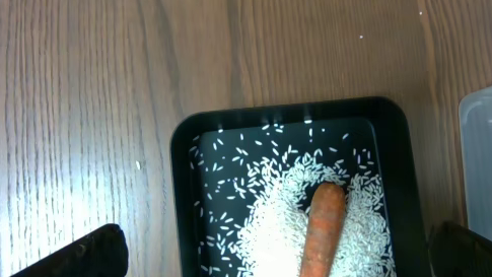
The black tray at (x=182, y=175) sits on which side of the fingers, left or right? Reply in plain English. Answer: It's left for the black tray at (x=182, y=175).
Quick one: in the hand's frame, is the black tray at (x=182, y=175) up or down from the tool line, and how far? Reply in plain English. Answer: It's 2.9 inches down.
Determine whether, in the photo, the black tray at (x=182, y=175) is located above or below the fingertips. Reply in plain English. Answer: The black tray at (x=182, y=175) appears above the fingertips in the photo.
